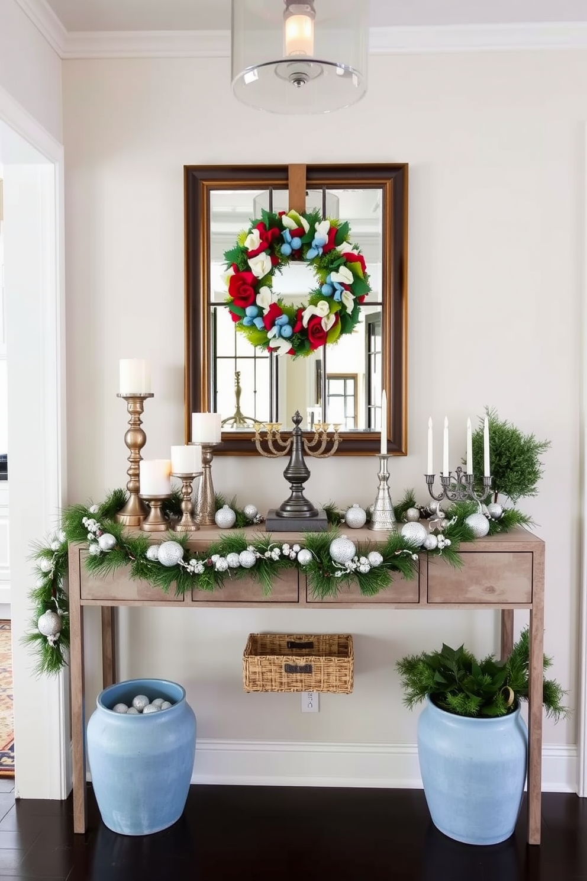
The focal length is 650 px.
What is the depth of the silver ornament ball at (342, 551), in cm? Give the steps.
Edge pixels: (342, 535), (342, 565)
True size ≈ 8.5 cm
Size in the image = 565 − 535 = 30 px
Depth = focal length × true size ÷ size in the image = 650 × 8.5 ÷ 30 = 184.2 cm
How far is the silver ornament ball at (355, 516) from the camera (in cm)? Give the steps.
Edge pixels: (355, 504), (355, 529)
True size ≈ 8.2 cm
Size in the image = 529 − 504 = 25 px
Depth = focal length × true size ÷ size in the image = 650 × 8.2 ÷ 25 = 213.2 cm
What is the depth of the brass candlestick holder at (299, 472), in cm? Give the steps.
Edge pixels: (297, 411), (297, 532)
True size ≈ 39.4 cm
Size in the image = 532 − 411 = 121 px
Depth = focal length × true size ÷ size in the image = 650 × 39.4 ÷ 121 = 211.7 cm
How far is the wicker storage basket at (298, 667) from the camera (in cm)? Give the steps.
Edge pixels: (242, 663), (354, 664)
True size ≈ 36.4 cm
Size in the image = √((354 − 242)² + (664 − 663)²) = 112 px
Depth = focal length × true size ÷ size in the image = 650 × 36.4 ÷ 112 = 211.2 cm
